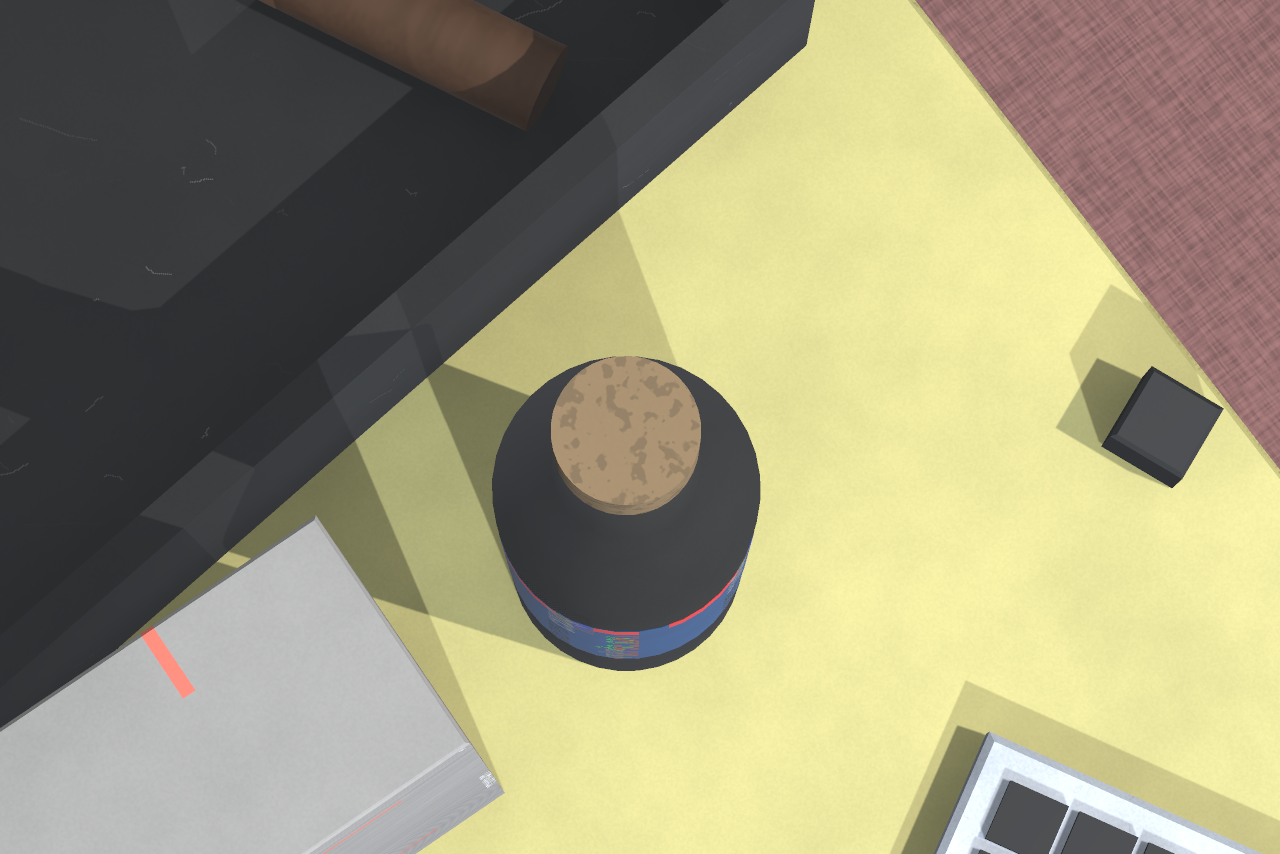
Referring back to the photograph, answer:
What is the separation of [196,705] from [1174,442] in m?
0.308

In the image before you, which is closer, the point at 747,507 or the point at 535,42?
the point at 747,507

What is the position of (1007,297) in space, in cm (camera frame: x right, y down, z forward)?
(9.6, -3.4, 100.1)

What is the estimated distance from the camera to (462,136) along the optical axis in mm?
1004

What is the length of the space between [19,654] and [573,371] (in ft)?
0.524

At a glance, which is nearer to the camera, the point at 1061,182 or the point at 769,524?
the point at 769,524

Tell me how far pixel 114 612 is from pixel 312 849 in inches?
7.46

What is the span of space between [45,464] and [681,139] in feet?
0.605

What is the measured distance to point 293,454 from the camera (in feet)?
3.100

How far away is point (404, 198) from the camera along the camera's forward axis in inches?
39.42

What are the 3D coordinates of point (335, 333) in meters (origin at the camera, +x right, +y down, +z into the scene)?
(-0.079, -0.024, 0.996)

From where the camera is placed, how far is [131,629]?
97.9 cm

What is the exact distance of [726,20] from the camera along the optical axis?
934mm

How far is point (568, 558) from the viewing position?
0.830 metres

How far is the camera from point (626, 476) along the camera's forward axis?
0.761 metres

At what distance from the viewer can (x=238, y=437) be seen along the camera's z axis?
0.919m

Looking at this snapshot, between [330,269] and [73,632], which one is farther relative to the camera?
[330,269]
